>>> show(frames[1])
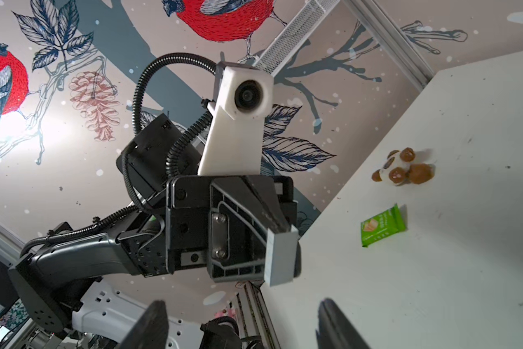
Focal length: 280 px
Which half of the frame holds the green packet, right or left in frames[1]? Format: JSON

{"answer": "right"}

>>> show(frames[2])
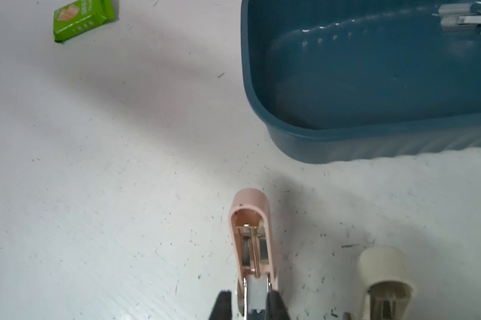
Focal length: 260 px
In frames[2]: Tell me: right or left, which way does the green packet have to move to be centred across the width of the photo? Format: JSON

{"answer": "right"}

